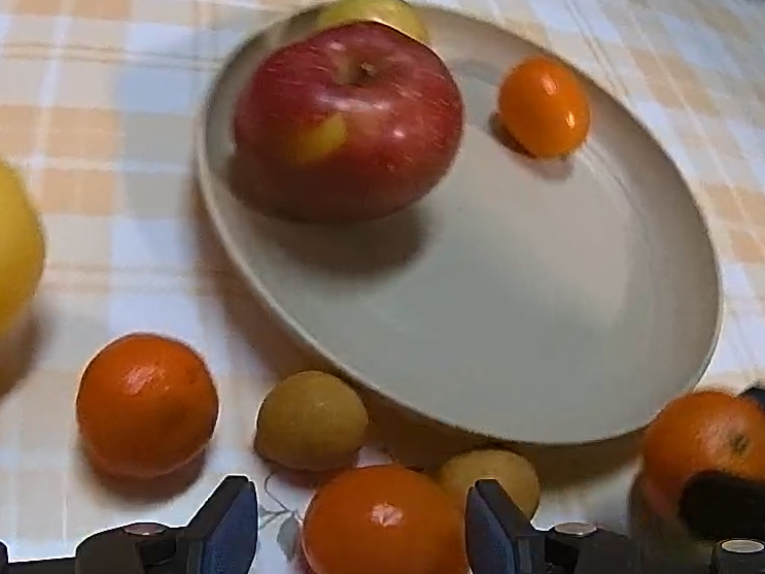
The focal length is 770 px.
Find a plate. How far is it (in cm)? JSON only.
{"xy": [541, 301], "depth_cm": 26.4}
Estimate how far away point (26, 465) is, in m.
0.184
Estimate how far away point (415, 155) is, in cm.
22.1
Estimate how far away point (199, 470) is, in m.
0.199
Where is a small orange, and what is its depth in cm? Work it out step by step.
Pixel: (146, 399)
Opposite edges: (75, 405), (218, 405)
Span in pixels = 218 - 75 = 143 px
Physical span ≈ 3.5 cm
Depth = focal length × physical span / span in pixels = 770 × 3.5 / 143 = 18.8 cm
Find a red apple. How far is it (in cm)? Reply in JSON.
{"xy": [352, 115], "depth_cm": 20.9}
